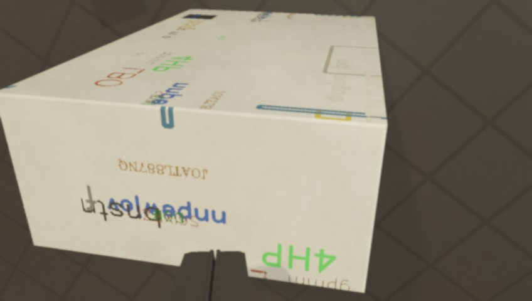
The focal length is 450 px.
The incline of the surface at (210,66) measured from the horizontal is 90 degrees.
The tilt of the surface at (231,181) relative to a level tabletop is 0 degrees.
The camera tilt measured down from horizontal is 62 degrees.
